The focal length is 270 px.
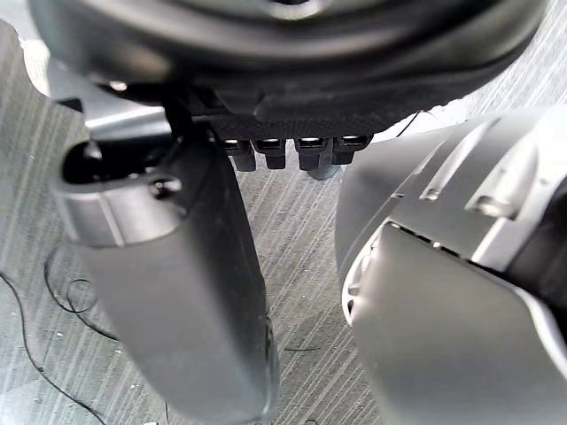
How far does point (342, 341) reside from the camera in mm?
685

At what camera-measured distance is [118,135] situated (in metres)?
0.047

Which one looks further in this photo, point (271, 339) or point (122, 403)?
point (122, 403)

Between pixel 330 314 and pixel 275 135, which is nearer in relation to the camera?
pixel 275 135

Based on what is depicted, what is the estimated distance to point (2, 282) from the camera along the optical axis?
737mm

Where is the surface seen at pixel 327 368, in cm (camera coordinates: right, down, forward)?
(10.3, 39.9, 70.6)

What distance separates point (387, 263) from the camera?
7.8 cm

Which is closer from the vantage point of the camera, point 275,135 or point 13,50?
point 275,135

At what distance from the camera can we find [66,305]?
728mm

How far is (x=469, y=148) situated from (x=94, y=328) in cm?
93.4

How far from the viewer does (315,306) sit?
0.674 m

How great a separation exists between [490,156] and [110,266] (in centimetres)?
12.0

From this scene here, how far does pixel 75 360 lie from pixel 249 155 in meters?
0.973

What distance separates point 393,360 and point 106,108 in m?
0.083

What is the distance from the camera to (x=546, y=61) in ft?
1.668

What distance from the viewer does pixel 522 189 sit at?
83 mm

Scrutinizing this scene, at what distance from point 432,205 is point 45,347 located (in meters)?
1.074

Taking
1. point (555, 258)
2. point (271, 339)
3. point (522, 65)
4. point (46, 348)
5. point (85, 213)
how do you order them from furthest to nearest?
point (46, 348)
point (522, 65)
point (271, 339)
point (555, 258)
point (85, 213)

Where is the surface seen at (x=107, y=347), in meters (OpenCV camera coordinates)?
(-0.502, 0.361, 0.741)

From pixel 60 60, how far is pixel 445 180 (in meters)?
0.120

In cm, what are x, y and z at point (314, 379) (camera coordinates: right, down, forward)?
(6.9, 43.3, 71.6)

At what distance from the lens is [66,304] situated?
72.8 cm

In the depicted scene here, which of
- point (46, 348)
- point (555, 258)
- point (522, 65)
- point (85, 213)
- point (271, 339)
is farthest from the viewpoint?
point (46, 348)
